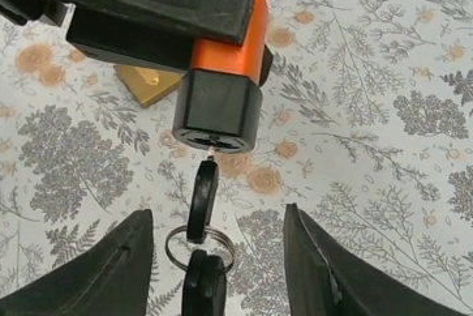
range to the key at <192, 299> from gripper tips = 2.5 centimetres
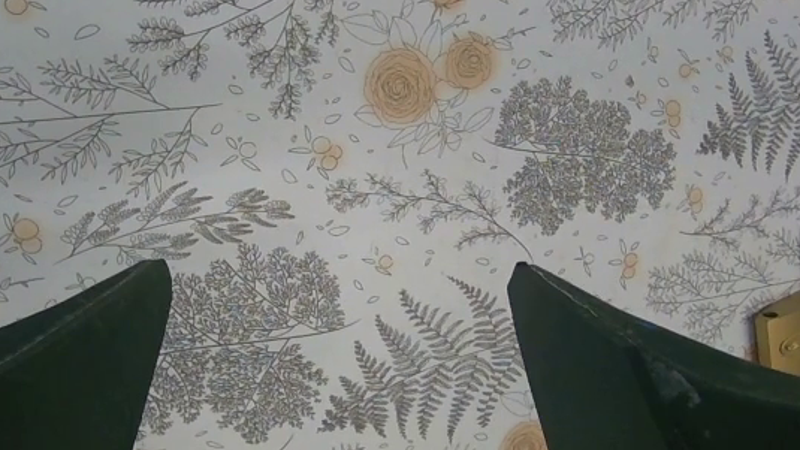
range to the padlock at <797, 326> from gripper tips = 39.8 centimetres
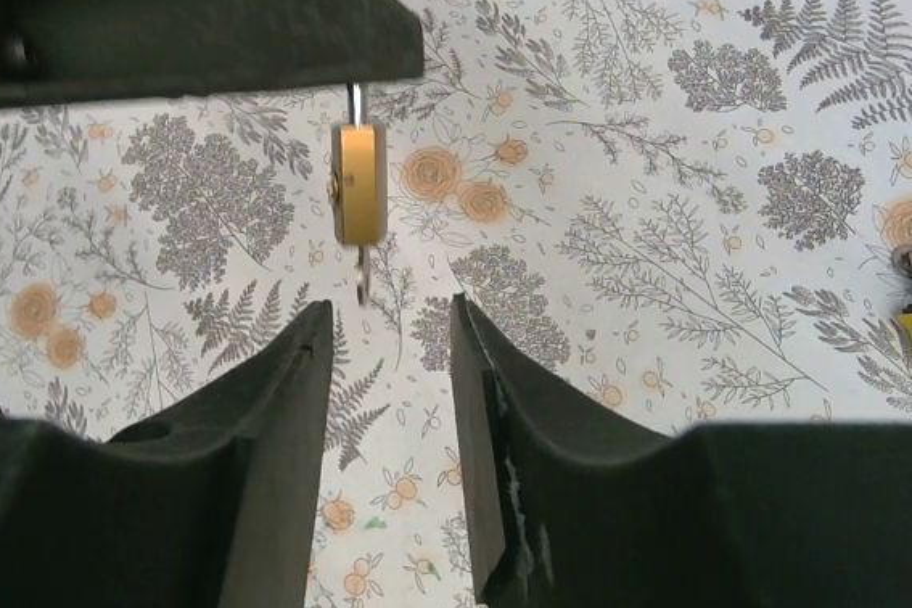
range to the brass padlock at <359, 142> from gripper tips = 4.2 centimetres
